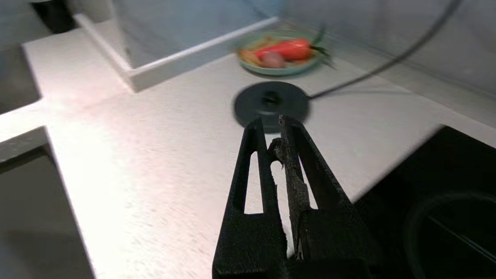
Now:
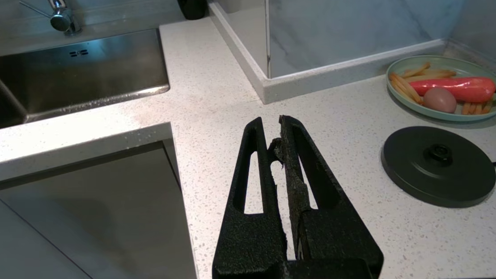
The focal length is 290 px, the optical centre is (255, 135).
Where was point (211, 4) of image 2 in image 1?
[76, 16]
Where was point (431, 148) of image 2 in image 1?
[265, 95]
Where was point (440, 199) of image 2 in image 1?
[272, 127]
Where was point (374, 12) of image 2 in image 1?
[210, 0]
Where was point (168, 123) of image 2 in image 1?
[43, 127]
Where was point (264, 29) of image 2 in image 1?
[115, 26]
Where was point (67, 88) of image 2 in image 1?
out of view
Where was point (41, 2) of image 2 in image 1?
out of view
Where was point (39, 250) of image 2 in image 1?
out of view
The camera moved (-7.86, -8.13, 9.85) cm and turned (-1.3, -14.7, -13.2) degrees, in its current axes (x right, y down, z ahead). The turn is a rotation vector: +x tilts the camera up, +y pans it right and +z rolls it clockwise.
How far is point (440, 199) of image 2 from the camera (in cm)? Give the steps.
Same point in image 1: (272, 127)
Lens distortion: small
Without the rotation = (272, 127) rotated by (1.3, 14.7, 13.2) degrees = (351, 133)
Parallax in x = 351 − 440 = -89 px
Pixels from centre = 351 − 255 = 96 px
Depth = (focal length × move right − pixels from centre × move ahead) ÷ parallax = (290 × (-7.86) − 96 × 9.85) ÷ (-89) = (-2279.4 − 945.6) ÷ (-89) = -3225 ÷ (-89) = 36.2 cm
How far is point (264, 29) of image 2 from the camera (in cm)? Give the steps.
Same point in image 1: (115, 26)
Lens distortion: small
Without the rotation = (115, 26) rotated by (1.3, 14.7, 13.2) degrees = (223, 8)
Parallax in x = 223 − 264 = -41 px
Pixels from centre = 223 − 255 = -32 px
Depth = (focal length × move right − pixels from centre × move ahead) ÷ parallax = (290 × (-7.86) − (-32) × 9.85) ÷ (-41) = (-2279.4 − (-315.2)) ÷ (-41) = -1964.2 ÷ (-41) = 47.9 cm
